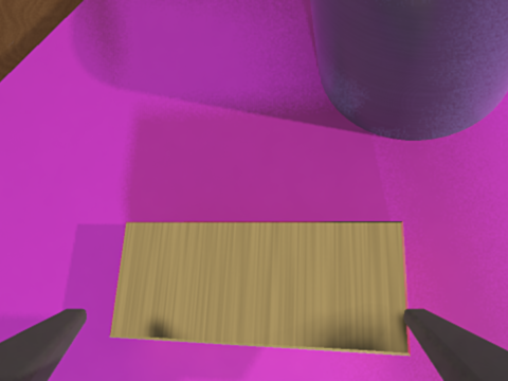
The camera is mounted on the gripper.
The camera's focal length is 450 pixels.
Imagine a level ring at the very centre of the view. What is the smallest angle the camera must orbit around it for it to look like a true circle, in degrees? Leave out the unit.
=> 22
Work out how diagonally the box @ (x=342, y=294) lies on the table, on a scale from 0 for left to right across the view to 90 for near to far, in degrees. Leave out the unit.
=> 3
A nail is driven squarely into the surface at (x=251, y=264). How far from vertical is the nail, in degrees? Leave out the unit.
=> 0
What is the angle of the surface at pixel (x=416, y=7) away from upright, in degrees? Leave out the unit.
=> 0
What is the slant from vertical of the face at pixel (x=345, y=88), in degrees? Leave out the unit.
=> 0
